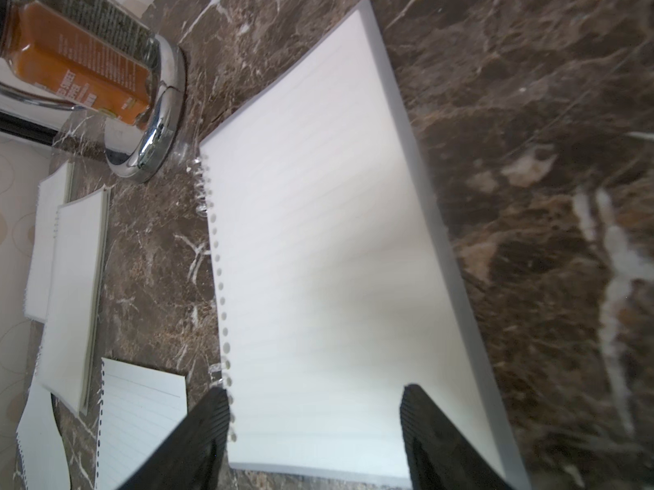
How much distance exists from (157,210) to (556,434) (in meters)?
0.314

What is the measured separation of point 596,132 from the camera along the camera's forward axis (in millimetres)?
97

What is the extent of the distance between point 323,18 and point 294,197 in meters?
0.107

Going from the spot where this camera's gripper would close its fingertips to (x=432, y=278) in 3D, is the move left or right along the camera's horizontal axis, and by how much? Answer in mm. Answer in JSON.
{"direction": "right", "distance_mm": 49}

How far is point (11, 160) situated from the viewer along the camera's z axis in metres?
0.565

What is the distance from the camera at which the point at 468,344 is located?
11.0 centimetres

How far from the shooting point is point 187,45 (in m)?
0.267

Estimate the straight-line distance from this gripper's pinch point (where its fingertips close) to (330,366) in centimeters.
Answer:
4.6

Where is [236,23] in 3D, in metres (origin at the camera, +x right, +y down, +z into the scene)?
(-0.076, -0.172, 0.223)

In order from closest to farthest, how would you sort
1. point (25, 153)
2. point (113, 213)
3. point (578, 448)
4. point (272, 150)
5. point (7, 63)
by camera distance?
point (578, 448), point (272, 150), point (7, 63), point (113, 213), point (25, 153)

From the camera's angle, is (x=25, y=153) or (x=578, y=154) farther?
(x=25, y=153)

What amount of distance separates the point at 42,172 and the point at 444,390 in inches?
35.09

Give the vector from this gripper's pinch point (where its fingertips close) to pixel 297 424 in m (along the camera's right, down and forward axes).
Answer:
(-0.012, 0.040, 0.052)

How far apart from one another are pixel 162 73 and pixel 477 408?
0.330 m

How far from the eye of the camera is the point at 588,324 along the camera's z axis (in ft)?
0.305

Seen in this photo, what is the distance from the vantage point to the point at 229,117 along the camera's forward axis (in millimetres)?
206

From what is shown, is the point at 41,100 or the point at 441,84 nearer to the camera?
the point at 441,84

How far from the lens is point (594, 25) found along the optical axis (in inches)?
3.93

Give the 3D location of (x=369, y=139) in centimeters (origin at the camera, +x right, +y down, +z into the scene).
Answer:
(2.1, -5.0, 14.0)

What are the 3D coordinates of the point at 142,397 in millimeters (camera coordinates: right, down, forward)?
(-169, 129, 243)

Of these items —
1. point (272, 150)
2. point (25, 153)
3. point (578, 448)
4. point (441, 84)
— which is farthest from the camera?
point (25, 153)

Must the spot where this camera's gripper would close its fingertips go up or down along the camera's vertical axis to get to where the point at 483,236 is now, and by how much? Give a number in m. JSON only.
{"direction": "up", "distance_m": 0.053}

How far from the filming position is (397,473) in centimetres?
11.9

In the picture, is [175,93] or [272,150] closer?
[272,150]

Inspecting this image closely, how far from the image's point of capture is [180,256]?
23.3 centimetres

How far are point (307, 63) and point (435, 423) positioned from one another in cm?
18.2

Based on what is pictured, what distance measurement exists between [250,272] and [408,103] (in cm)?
12.7
